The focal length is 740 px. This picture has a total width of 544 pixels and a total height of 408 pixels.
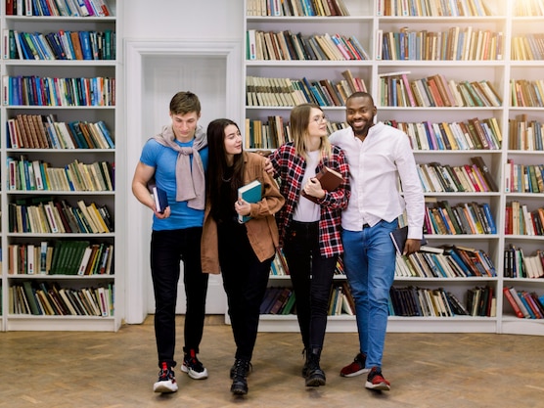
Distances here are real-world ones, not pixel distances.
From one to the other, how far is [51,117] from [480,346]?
3606 millimetres

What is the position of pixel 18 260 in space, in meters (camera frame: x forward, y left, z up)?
(5.65, 1.95, -0.44)

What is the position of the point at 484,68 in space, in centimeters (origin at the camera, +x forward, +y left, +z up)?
(589, -169, 108)

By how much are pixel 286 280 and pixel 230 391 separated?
192cm

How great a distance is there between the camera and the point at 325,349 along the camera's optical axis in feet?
16.8

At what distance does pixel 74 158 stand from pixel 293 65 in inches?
74.4

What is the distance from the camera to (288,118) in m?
5.88

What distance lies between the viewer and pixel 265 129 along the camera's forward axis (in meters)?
5.70

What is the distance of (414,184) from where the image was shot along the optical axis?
13.5ft

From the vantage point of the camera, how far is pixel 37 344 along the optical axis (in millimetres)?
5185

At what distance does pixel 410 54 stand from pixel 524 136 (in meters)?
1.08

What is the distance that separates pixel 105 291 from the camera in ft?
18.7

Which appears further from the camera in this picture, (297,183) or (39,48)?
(39,48)

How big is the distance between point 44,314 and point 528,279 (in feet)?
12.3

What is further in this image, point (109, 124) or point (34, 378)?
point (109, 124)

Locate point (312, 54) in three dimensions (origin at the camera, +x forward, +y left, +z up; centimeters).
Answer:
(565, -31, 114)

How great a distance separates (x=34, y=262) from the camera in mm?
5651

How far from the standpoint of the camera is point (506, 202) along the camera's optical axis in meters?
5.94

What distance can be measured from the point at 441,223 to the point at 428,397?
1993mm

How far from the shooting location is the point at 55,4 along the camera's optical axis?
18.2 feet

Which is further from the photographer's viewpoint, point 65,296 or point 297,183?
point 65,296
